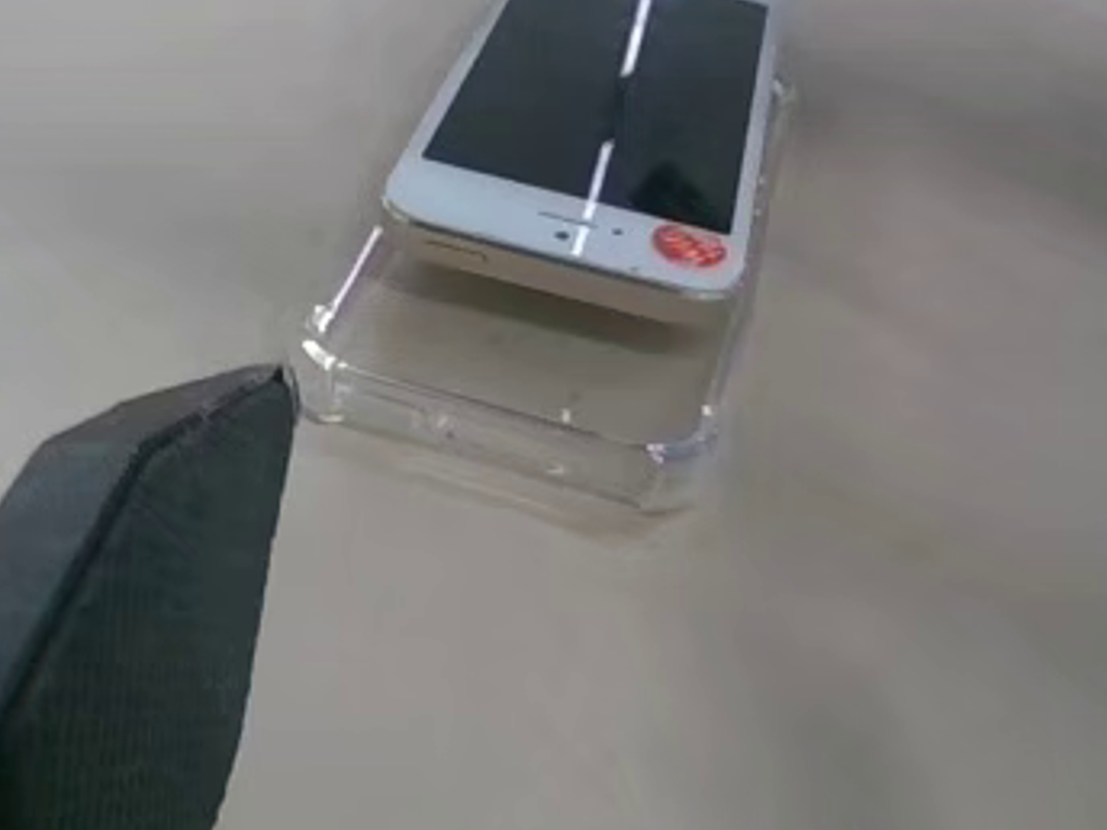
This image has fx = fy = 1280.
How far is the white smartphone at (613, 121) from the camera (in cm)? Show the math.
True size: about 5.8 cm
Edges: (448, 79), (759, 159)
Size in the image = sqrt((759 - 448)^2 + (159 - 79)^2) = 321 px
Depth = focal length * true size / size in the image = 1280 * 5.8 / 321 = 23.1 cm
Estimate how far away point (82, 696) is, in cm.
6.4
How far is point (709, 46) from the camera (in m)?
0.26
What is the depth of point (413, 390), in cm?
18.7
